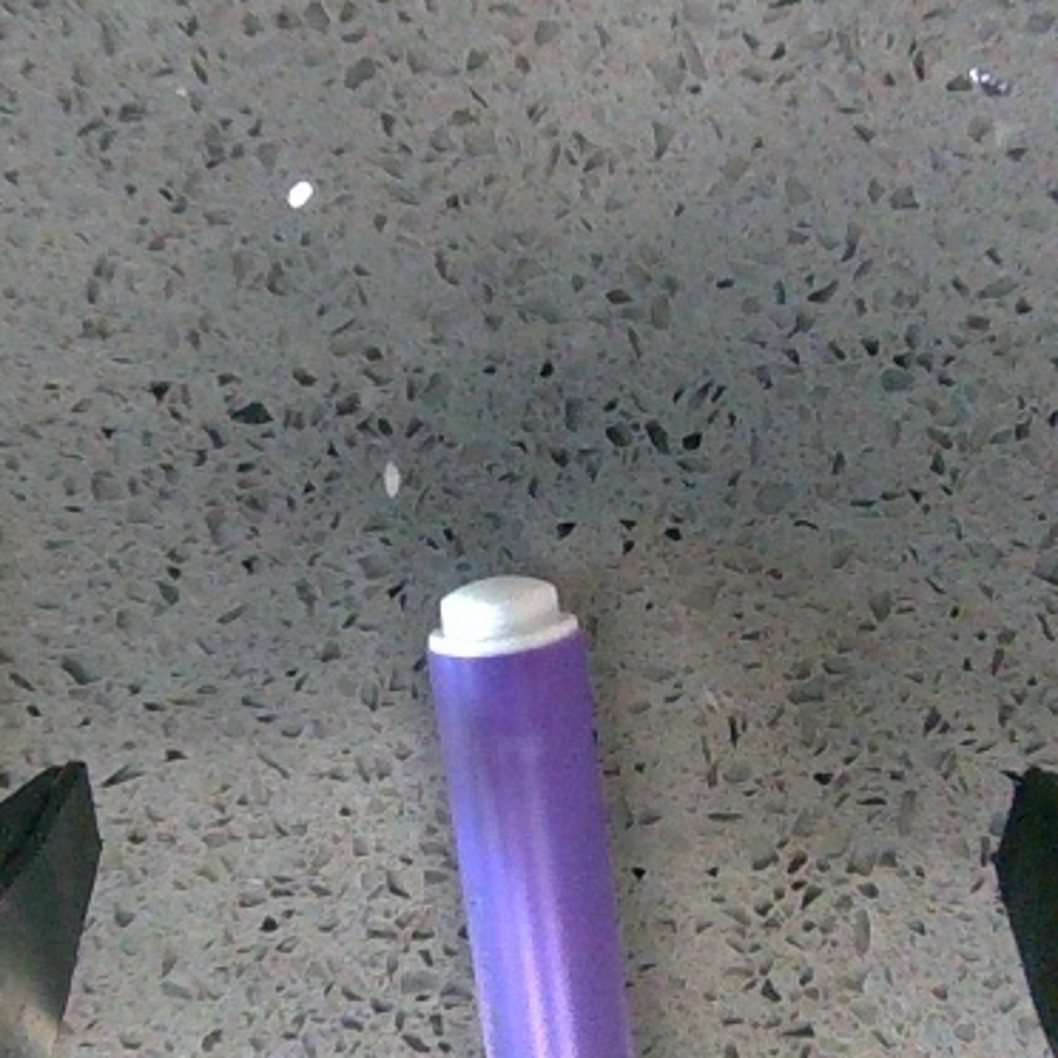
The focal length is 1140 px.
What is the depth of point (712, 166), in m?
0.112
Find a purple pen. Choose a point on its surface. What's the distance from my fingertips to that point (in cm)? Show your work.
Where the fingertips would meet: at (534, 812), depth ≈ 10.2 cm
Purple pen: at (507, 658), depth ≈ 10.9 cm
Ahead = object depth - fingertip depth = 10.9 - 10.2 = 0.7 cm
Right of the fingertips ≈ -0.2 cm
Down from the fingertips ≈ -1.3 cm
Straight-line distance = sqrt(ahead^2 + right^2 + down^2) = sqrt(0.7^2 + (-0.2)^2 + (-1.3)^2) = 1.5 cm
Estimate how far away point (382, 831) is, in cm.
12.1
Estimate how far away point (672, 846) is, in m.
0.119
